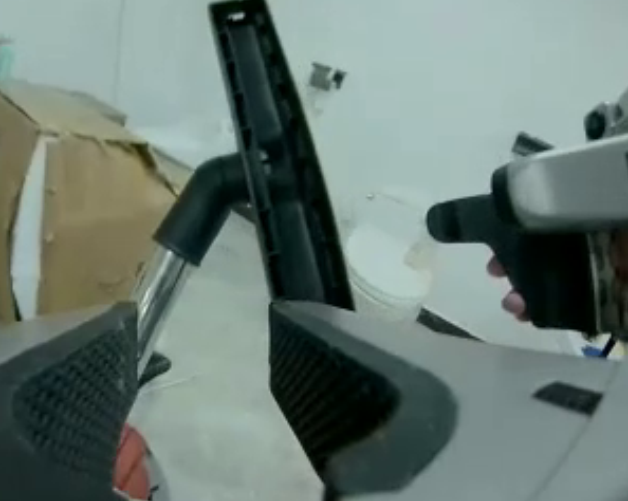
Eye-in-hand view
Quick one: depth of the wand located at column 153, row 301?
[A] 0.17 meters [B] 0.08 meters

A

Compared with pixel column 11, row 263, is pixel column 144, row 58 farther from the camera?
[A] Yes [B] No

A

Estimate how far pixel column 144, row 58 lies from the wand located at column 153, row 301 in the physical scene.
[A] 5.65 meters [B] 3.35 meters [C] 1.99 meters

C

If I'm looking through this camera, how far away is pixel column 383, row 51?
[A] 0.35 meters [B] 0.73 meters [C] 1.54 meters

C

Find the distance between pixel column 187, row 117 and the camera.
[A] 1.79 meters [B] 6.12 meters [C] 3.31 meters [D] 0.97 meters

A

What's the range from the camera to pixel column 383, row 53?
[A] 0.87 meters [B] 1.54 meters [C] 2.75 meters

B

How far back from the lens is pixel column 358, row 146?
[A] 3.82 meters [B] 1.74 meters

B

does the camera sit more than 2 meters from pixel column 375, row 235
[A] No [B] Yes

A

